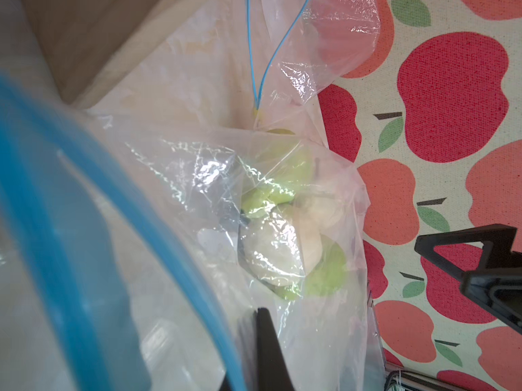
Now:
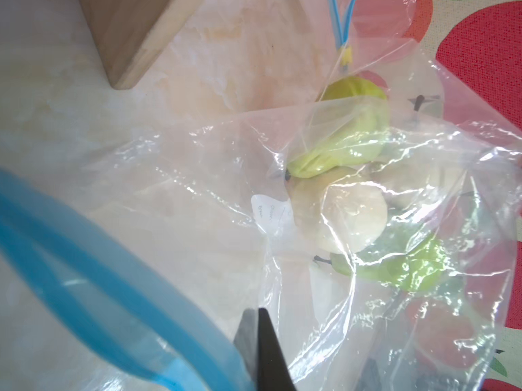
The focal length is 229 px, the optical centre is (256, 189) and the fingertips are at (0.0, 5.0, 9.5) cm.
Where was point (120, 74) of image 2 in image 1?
[76, 93]
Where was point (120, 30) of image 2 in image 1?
[77, 46]
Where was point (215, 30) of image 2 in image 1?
[187, 42]
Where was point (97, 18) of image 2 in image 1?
[46, 28]
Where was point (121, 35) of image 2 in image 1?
[78, 51]
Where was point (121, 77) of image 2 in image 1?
[78, 97]
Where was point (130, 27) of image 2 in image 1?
[88, 44]
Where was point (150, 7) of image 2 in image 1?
[115, 26]
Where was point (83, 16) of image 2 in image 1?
[28, 23]
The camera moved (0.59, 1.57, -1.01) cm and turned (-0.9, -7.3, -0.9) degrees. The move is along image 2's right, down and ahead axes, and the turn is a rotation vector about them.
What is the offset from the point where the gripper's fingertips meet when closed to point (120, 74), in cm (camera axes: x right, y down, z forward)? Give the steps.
In image 1: (76, 93)
Lens distortion: small, but non-square pixels can throw off triangulation
Estimated depth ≈ 13.9 cm
Right of the camera ≈ -8.3 cm
Down from the camera ≈ -6.6 cm
From the fingertips = (right, down, depth) - fingertips = (-8.3, -6.6, 13.9) - (0.0, 5.0, 9.5) = (-8.3, -11.6, 4.4) cm
Between the fingers? no
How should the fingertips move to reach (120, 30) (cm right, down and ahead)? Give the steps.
In image 1: (77, 46)
Lens distortion: small, but non-square pixels can throw off triangulation
Estimated depth ≈ 12.0 cm
Right of the camera ≈ -7.2 cm
Down from the camera ≈ -7.8 cm
From the fingertips = (right, down, depth) - fingertips = (-7.2, -7.8, 12.0) - (0.0, 5.0, 9.5) = (-7.2, -12.8, 2.5) cm
Between the fingers? no
